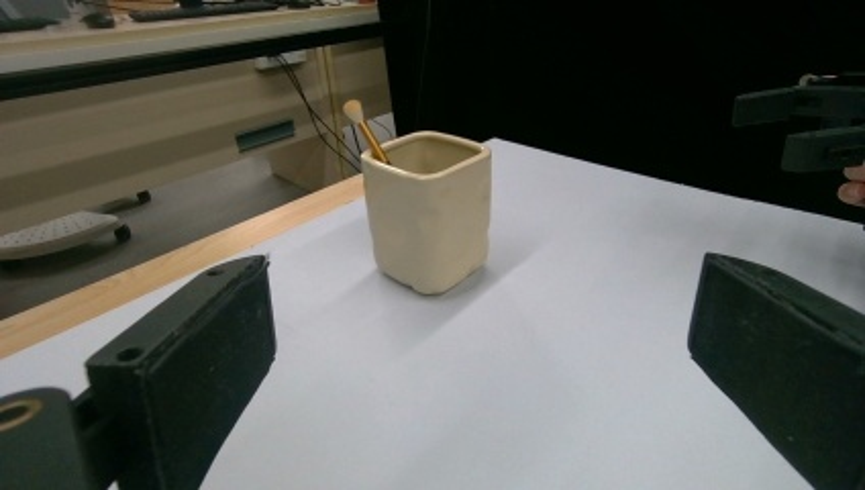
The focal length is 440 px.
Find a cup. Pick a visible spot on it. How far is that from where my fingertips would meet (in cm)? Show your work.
Where the fingertips would meet: at (471, 274), depth ≈ 11.4 cm
Cup: at (427, 188), depth ≈ 30.1 cm
Forward = object depth − fingertip depth = 30.1 − 11.4 = 18.7 cm
Right of the fingertips ≈ -1.4 cm
Down from the fingertips ≈ -4.6 cm
Total distance = √(forward² + right² + down²) = √(18.7² + (-1.4)² + (-4.6)²) = 19.3 cm
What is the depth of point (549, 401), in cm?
27.1
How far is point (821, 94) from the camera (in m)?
0.328
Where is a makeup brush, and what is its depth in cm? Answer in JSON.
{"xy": [351, 109], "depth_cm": 32.4}
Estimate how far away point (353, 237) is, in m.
0.444
